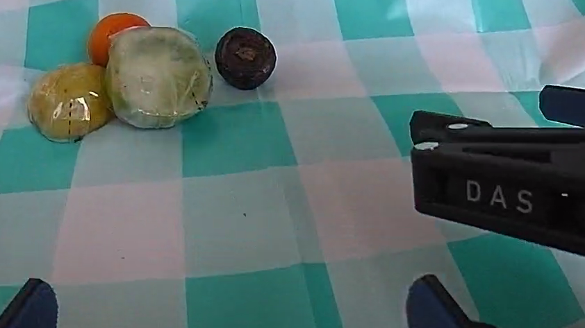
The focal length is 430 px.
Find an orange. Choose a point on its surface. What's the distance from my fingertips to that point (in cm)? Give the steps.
Where the fingertips would meet: pixel (232, 275), depth ≈ 13.1 cm
Orange: pixel (109, 24), depth ≈ 24.3 cm
Ahead = object depth - fingertip depth = 24.3 - 13.1 = 11.2 cm
Right of the fingertips ≈ -7.5 cm
Down from the fingertips ≈ -11.9 cm
Distance = √(ahead² + right² + down²) = √(11.2² + (-7.5)² + (-11.9)²) = 18.0 cm
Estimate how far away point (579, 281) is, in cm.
14.6
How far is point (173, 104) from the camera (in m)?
0.218
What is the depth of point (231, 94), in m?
0.257
